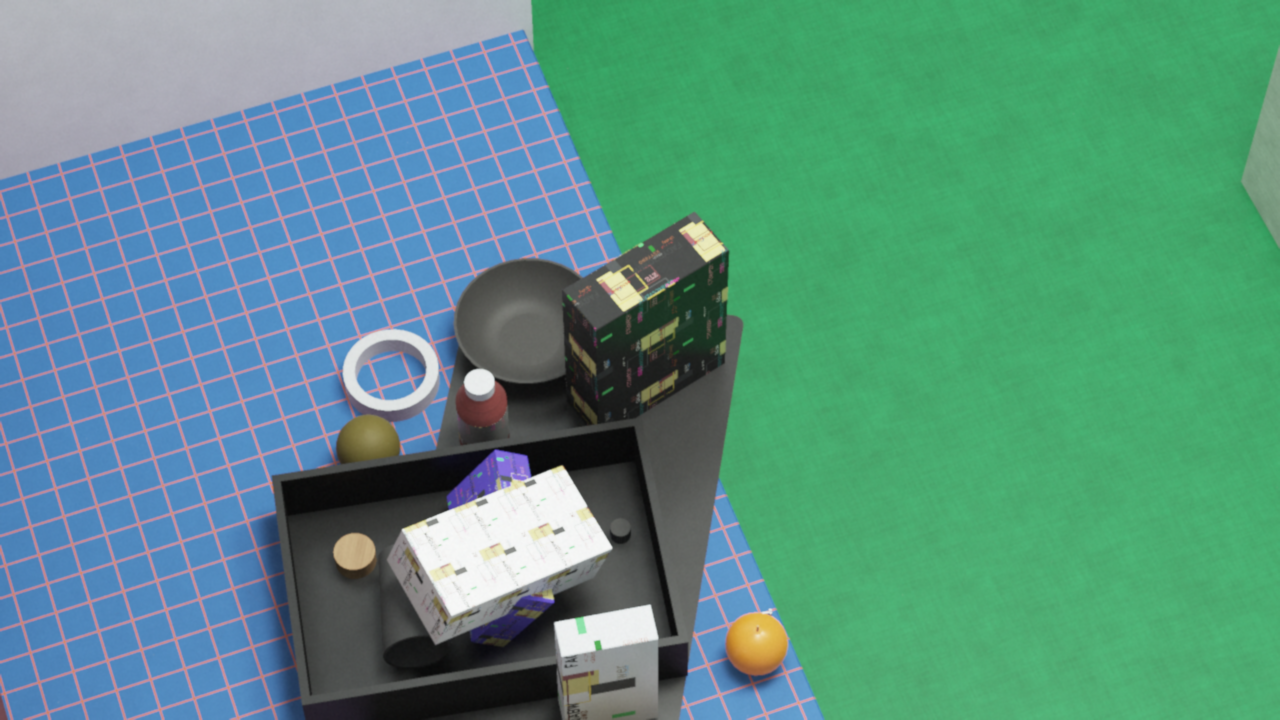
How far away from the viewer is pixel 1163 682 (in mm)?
4054

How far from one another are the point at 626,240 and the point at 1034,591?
795 mm

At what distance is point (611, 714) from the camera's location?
3.004 metres

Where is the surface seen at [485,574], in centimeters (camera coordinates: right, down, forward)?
(-14.9, 20.7, 295.3)

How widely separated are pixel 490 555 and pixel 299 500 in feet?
0.869

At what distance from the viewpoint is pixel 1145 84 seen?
4.578 metres

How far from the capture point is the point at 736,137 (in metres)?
4.528

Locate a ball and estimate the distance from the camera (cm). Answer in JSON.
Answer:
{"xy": [367, 440], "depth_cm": 312.8}

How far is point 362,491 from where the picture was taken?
123.48 inches

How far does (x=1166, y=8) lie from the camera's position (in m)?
4.655

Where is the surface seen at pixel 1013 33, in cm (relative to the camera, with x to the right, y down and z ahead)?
(56.5, -49.4, 463.0)

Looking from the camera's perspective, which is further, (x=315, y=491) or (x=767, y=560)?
(x=767, y=560)

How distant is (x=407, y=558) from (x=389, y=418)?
0.282 meters

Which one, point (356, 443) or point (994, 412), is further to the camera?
point (994, 412)

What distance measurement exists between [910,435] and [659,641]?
1.323m

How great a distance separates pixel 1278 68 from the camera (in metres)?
4.232

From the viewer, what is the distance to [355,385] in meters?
3.211

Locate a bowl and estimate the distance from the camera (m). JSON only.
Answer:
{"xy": [515, 320], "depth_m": 3.276}

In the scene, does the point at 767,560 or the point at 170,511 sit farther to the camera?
the point at 767,560
